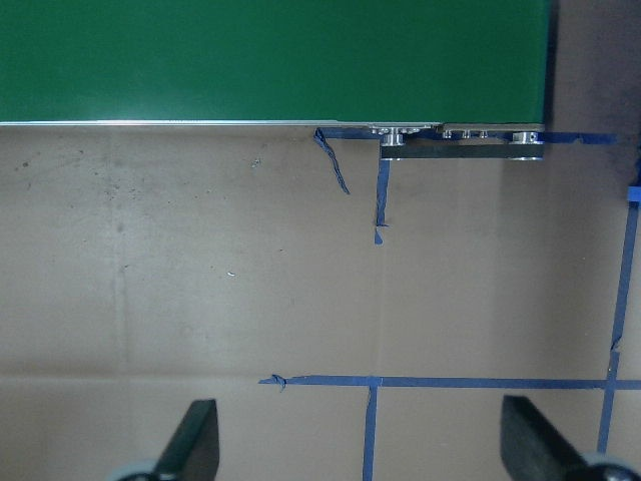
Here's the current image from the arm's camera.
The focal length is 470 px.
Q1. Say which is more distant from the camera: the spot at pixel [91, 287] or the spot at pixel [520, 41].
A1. spot at pixel [91, 287]

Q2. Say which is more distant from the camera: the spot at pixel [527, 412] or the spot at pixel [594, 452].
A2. spot at pixel [594, 452]

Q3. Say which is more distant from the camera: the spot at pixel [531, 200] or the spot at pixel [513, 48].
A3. spot at pixel [531, 200]

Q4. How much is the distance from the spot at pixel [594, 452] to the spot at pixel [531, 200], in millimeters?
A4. 272

